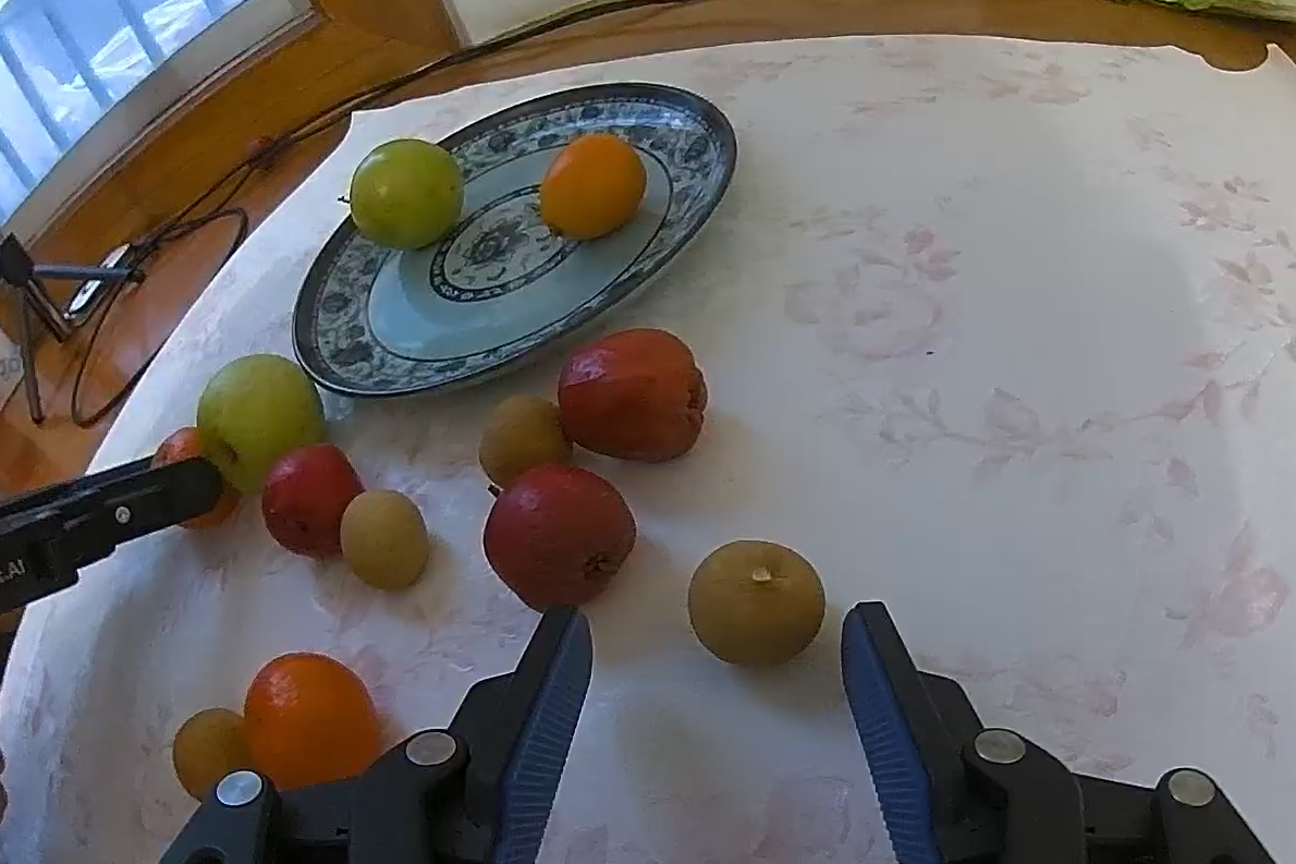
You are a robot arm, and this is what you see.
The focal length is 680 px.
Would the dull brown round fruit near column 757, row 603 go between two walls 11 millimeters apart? No
